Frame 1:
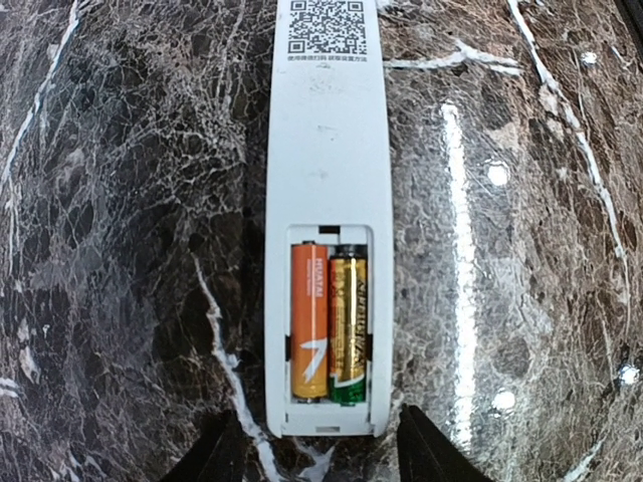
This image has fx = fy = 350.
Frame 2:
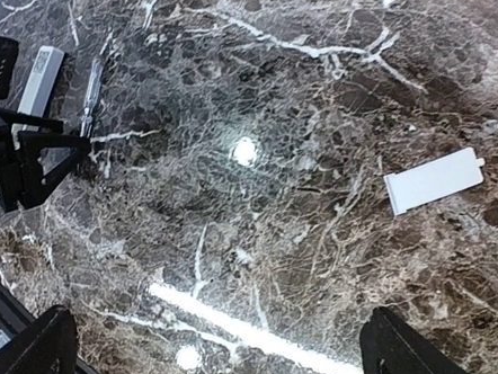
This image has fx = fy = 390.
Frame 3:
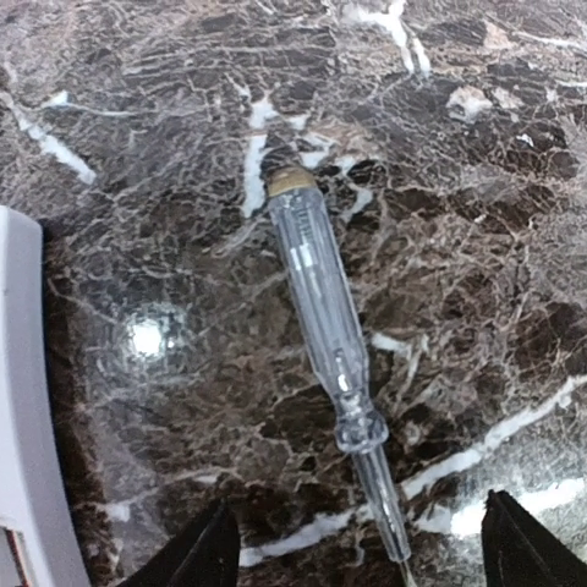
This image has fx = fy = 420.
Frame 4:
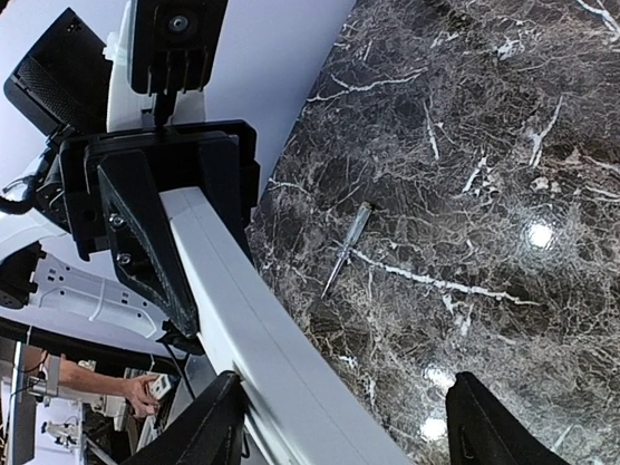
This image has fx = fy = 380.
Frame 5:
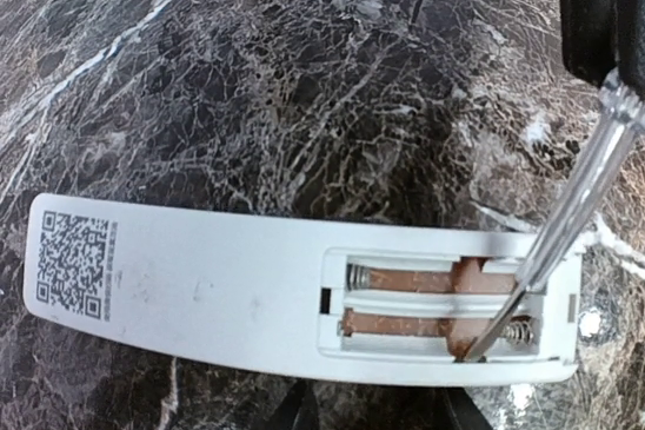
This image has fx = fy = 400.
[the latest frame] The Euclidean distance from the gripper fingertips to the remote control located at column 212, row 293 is 4.8 cm.
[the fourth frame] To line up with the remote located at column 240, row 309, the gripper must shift left.
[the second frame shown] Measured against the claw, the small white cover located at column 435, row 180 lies right.
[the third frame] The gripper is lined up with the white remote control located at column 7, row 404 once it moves 9.2 cm to the left and 2.8 cm up.
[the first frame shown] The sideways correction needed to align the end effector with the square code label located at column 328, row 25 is 0.2 cm to the right.
